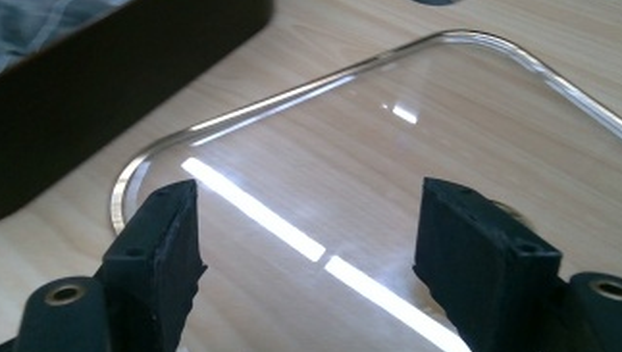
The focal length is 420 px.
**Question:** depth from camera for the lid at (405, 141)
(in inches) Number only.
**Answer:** 8.7

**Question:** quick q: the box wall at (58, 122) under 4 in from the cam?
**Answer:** No.

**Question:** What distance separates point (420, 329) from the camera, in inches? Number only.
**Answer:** 6.5

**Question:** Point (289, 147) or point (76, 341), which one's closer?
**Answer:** point (76, 341)

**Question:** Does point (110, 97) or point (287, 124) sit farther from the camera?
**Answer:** point (287, 124)

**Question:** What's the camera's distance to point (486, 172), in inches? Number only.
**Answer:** 8.4

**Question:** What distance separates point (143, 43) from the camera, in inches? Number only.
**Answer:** 7.6

